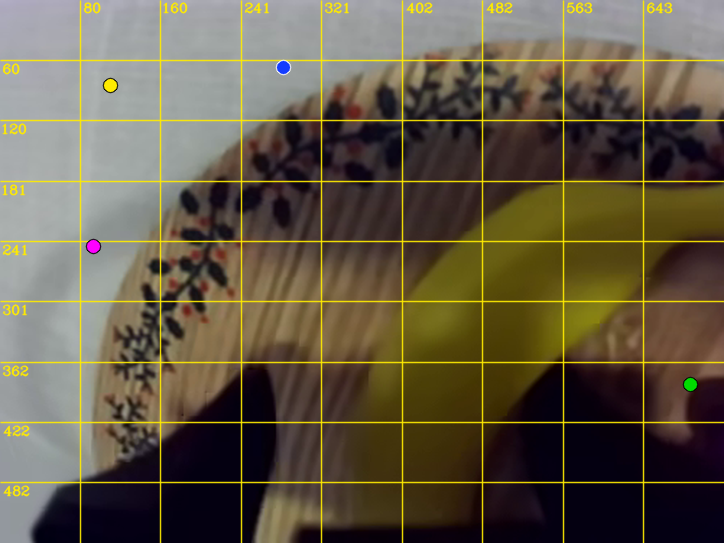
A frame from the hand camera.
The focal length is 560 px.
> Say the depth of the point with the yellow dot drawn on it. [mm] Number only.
166
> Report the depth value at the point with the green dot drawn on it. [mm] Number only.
132
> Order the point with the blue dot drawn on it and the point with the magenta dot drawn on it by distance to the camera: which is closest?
point with the blue dot drawn on it
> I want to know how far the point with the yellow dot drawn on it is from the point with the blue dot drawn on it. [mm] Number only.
65
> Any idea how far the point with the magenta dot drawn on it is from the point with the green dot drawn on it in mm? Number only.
193
